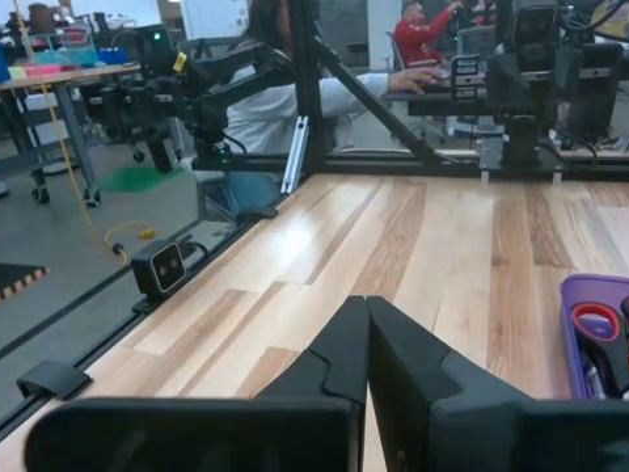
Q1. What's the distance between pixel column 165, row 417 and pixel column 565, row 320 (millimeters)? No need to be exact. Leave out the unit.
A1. 353

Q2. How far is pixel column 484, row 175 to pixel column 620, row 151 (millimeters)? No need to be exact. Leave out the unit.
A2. 240

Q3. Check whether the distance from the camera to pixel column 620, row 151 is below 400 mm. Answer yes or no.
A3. no

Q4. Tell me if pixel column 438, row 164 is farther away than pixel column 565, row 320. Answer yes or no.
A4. yes

